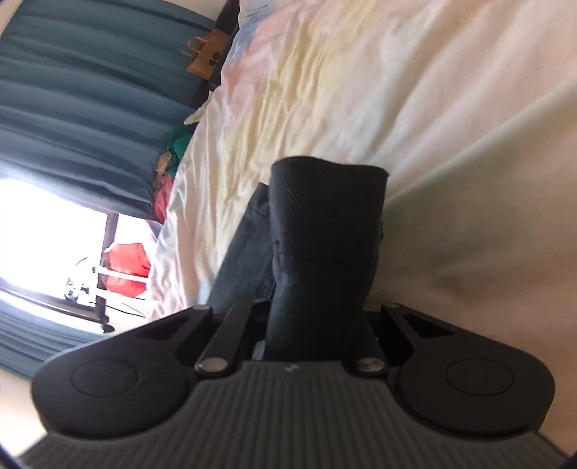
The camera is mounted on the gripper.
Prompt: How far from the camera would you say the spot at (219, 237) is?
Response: Around 15.1 in

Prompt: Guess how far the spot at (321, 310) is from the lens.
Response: Around 2.5 in

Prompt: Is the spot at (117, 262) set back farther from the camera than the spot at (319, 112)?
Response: Yes

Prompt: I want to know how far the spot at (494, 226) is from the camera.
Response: Around 3.5 in

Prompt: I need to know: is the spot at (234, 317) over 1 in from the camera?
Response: Yes

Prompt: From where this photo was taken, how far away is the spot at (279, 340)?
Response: Around 2.6 in

